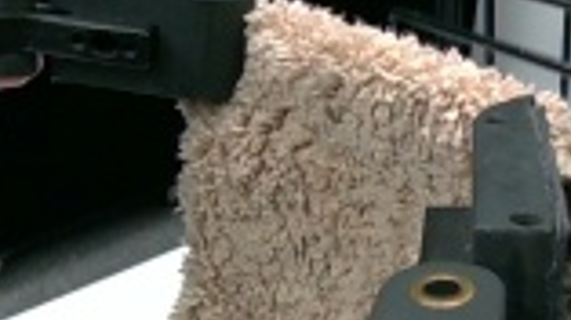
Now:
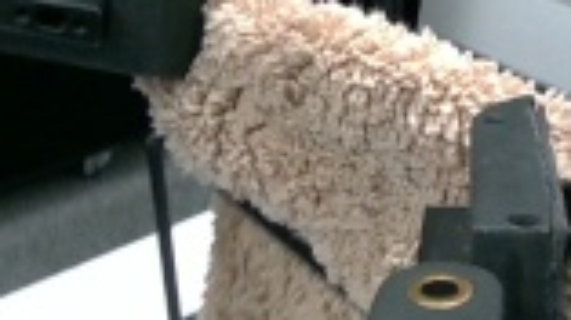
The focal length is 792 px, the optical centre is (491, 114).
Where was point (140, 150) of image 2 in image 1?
hidden
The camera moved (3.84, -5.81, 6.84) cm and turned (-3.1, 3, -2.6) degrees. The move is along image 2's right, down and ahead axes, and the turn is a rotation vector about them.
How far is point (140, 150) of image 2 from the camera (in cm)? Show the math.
In image 1: hidden, so can't triangulate
Depth by eye ~ 174.3 cm
